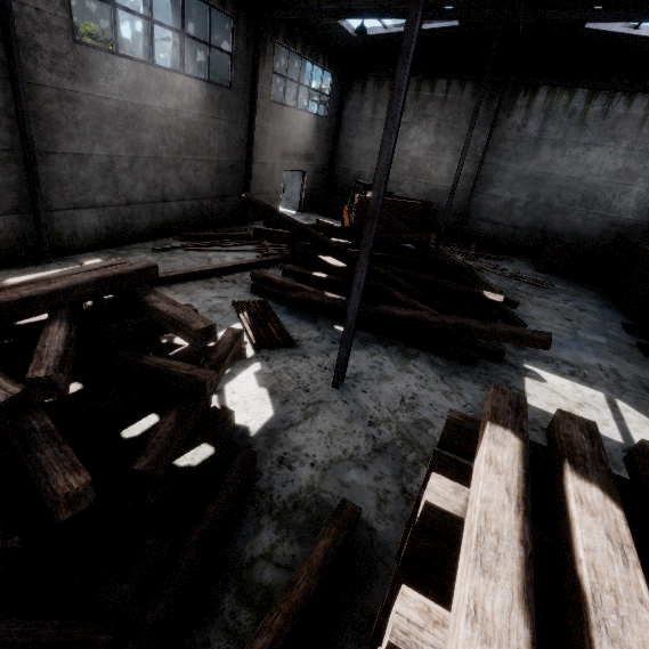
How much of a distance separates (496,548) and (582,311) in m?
12.4

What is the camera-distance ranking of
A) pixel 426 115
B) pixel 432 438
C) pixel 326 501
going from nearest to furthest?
pixel 326 501, pixel 432 438, pixel 426 115

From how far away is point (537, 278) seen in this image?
1462cm

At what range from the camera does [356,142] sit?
20003 millimetres

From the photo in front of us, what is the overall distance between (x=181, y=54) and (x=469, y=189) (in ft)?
46.7

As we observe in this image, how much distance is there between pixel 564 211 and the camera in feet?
56.7

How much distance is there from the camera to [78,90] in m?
8.06

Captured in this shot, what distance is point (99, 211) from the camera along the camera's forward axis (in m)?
9.51

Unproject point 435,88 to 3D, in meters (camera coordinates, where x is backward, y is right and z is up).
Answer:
(-17.60, 5.34, 11.55)

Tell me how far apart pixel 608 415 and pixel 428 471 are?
5.51 metres

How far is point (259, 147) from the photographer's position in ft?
48.2

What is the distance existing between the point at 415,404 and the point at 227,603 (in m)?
3.82

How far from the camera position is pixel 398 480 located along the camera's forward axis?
15.0 feet

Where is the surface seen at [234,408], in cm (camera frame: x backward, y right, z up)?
(-519, -130, -119)

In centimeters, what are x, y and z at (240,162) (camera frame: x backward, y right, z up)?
(-1393, -335, 637)

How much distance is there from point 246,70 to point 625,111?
1538cm

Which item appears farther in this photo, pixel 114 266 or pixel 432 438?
pixel 432 438

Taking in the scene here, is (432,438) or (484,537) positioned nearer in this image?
(484,537)

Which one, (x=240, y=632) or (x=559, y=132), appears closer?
(x=240, y=632)

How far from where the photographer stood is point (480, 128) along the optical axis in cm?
1743

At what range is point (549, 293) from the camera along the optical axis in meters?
13.0

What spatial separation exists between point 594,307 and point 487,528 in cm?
1337

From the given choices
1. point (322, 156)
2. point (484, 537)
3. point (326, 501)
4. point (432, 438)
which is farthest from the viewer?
point (322, 156)
